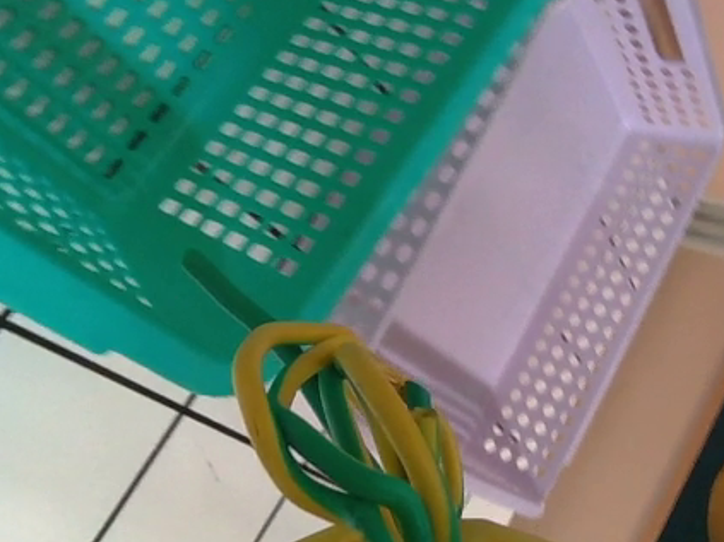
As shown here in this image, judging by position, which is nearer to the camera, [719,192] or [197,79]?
[197,79]

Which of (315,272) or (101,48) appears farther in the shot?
(101,48)

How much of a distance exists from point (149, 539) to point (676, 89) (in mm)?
460

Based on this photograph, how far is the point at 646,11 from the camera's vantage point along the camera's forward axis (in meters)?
0.44

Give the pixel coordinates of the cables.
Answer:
(362, 436)

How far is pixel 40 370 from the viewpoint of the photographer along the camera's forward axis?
29.2 cm

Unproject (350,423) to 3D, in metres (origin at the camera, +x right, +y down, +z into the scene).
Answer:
(-0.001, 0.018, 0.080)

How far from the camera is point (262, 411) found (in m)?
0.08

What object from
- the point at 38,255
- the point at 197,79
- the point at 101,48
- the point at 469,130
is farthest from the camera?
the point at 469,130

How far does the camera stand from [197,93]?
0.30m

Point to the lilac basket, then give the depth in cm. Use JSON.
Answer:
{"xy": [558, 231], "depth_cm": 53.3}

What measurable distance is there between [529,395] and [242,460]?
0.24m

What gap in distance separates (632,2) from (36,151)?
368mm

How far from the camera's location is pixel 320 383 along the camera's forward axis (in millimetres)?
84

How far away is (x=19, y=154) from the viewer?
0.837ft

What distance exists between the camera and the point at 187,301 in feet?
0.80

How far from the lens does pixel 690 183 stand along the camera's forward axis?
0.52 meters

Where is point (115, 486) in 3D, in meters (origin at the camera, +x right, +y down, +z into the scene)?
(-0.118, 0.104, 0.330)

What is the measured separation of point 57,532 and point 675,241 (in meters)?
0.45
